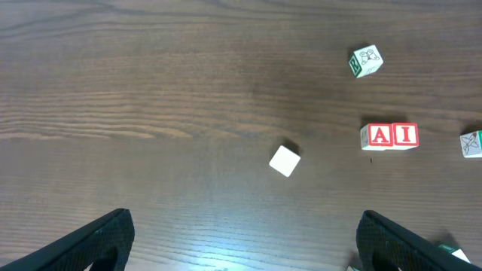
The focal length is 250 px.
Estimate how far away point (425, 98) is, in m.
0.341
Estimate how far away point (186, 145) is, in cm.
37.0
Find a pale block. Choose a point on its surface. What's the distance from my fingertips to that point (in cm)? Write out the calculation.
Where the fingertips would meet: at (240, 222), depth ≈ 9.5 cm
Pale block: at (471, 143), depth ≈ 30.7 cm
Forward = object depth - fingertip depth = 30.7 - 9.5 = 21.2 cm
Right of the fingertips ≈ 29.0 cm
Down from the fingertips ≈ -2.4 cm
Total distance = √(forward² + right² + down²) = √(21.2² + 29.0² + (-2.4)²) = 36.0 cm
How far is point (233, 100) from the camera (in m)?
0.376
